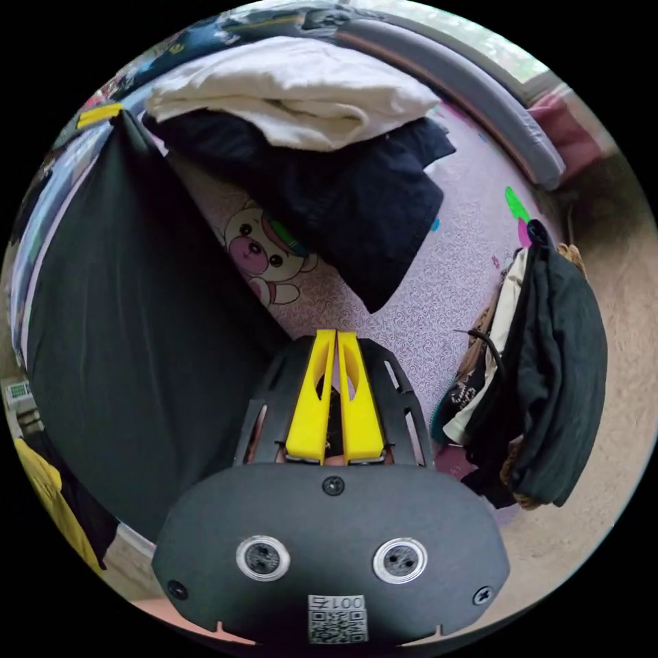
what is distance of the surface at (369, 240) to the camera Roughly 125 millimeters
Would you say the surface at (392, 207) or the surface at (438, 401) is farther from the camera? The surface at (438, 401)
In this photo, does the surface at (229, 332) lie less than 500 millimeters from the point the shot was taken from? Yes
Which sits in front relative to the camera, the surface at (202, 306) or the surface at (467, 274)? The surface at (202, 306)
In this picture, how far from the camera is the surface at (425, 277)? Roughly 243 millimeters
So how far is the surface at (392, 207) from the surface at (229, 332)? Roughly 190 millimeters
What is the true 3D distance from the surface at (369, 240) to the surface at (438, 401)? Roughly 253 millimeters
